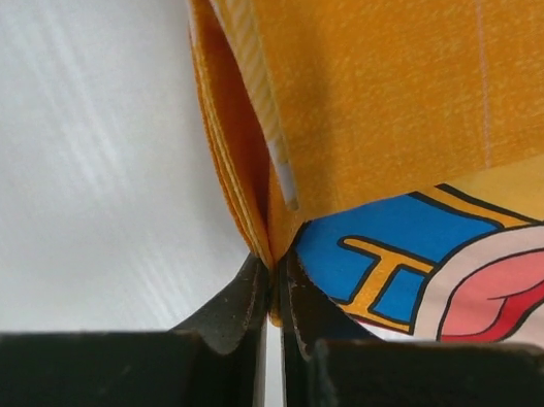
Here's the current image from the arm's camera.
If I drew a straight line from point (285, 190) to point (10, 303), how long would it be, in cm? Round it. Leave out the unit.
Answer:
13
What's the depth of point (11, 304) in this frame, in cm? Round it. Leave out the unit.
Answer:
17
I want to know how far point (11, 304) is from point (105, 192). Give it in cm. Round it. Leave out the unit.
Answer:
8
